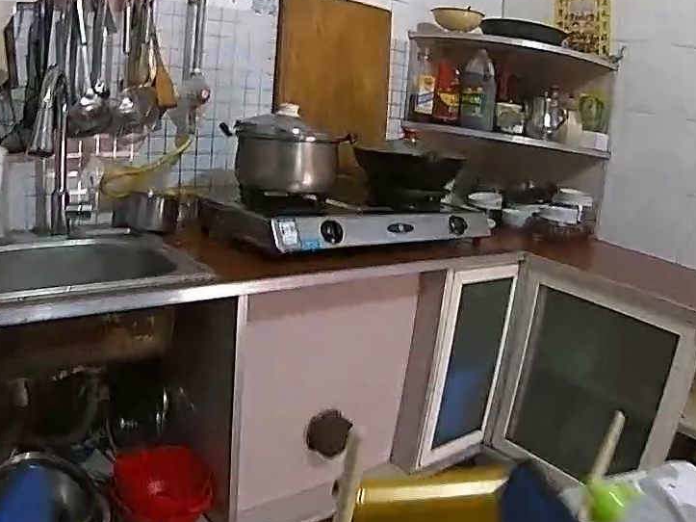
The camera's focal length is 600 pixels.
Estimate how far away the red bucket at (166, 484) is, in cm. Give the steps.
True size ≈ 23.7 cm
Edges: (109, 489), (213, 489)
Size in the image = 213 - 109 = 104 px
Distance = focal length · true size / size in the image = 600 · 23.7 / 104 = 136.7 cm
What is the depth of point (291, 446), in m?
1.389
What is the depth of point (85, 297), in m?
0.941
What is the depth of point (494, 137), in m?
1.782
